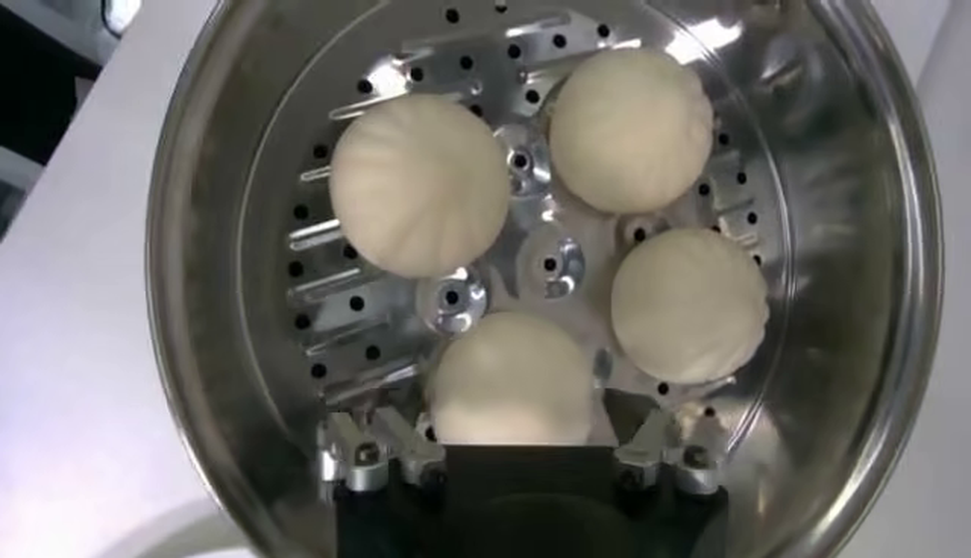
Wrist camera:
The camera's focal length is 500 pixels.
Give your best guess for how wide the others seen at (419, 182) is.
~6.9cm
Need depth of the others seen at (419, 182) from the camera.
~18.0cm
